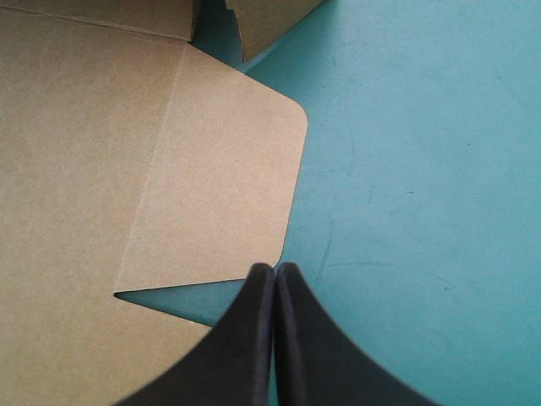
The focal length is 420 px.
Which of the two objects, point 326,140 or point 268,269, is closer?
point 268,269

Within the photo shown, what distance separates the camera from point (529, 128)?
0.938 feet

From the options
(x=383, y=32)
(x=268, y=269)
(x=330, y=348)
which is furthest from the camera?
(x=383, y=32)

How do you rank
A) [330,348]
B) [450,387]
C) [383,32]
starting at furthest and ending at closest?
[383,32]
[450,387]
[330,348]

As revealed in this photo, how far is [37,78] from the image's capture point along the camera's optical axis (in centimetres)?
29.9

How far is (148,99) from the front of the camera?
295 mm

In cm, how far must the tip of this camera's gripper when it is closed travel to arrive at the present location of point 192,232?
16.1

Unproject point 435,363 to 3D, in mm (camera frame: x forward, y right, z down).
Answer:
(255, 101, 109)

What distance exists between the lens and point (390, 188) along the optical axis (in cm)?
27.9

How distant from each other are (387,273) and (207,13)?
0.22 m

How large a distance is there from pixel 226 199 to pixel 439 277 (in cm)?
14.5

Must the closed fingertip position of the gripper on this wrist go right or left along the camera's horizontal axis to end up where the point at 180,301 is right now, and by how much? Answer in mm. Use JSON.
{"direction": "left", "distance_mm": 58}

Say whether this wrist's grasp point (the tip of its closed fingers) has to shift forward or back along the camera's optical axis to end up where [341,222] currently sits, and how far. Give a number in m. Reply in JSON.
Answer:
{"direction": "forward", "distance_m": 0.153}

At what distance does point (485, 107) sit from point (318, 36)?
4.98 inches

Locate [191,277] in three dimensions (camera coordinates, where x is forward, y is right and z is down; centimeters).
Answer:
(26.8, -5.0, 6.0)

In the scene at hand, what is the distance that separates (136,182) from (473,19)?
0.27 meters

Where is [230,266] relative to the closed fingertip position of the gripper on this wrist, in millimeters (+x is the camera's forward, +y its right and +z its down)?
(147, -27, 21)

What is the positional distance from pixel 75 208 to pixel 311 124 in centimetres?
16.8

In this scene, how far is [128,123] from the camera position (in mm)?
291

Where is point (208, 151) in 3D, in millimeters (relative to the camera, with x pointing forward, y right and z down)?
(286, -42, -22)

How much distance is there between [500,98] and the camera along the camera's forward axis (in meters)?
0.29

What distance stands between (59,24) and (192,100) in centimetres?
11.6

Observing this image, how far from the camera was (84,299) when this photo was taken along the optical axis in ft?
0.87

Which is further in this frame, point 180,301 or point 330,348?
point 180,301

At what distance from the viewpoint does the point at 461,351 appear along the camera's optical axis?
0.26 m

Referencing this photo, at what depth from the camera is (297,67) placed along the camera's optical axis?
0.30 metres
